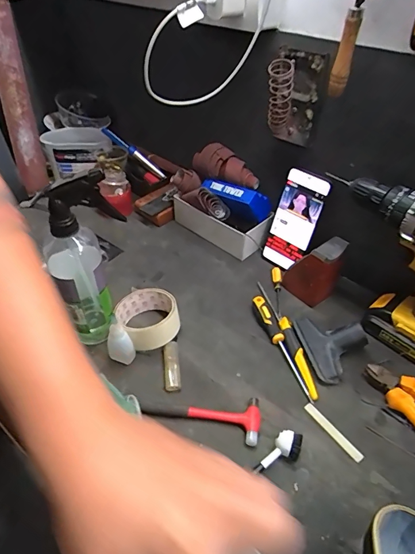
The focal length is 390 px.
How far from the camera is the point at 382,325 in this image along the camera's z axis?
53.0cm

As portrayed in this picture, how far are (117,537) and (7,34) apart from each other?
81.4cm

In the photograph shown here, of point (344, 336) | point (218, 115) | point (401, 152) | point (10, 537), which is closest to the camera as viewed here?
point (10, 537)

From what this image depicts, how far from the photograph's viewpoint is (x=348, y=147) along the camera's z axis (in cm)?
49.9

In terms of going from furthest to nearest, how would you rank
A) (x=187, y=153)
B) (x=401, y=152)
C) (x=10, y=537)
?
(x=187, y=153)
(x=401, y=152)
(x=10, y=537)

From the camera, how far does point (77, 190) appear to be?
1.354 feet

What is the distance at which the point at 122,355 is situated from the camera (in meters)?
0.49

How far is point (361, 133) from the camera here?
0.50m

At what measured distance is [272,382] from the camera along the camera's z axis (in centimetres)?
49.7

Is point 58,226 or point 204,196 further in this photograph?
point 204,196

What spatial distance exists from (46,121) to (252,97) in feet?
1.62

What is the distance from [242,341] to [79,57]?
0.76 m

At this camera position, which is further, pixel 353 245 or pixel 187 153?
pixel 187 153

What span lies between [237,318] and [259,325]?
3.4 cm

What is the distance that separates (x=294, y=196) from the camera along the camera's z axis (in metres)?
0.60

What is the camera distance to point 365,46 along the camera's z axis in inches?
17.78

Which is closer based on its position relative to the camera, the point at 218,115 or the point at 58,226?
the point at 58,226

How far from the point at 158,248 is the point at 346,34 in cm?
41.9

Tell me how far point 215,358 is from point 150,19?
0.62 meters

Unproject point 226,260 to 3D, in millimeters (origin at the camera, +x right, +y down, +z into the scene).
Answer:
(32, -28, 670)

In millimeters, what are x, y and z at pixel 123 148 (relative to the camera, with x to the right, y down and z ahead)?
(-173, -266, 800)

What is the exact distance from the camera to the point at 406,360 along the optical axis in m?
0.52

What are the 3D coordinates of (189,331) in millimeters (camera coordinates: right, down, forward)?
(-25, 78, 552)
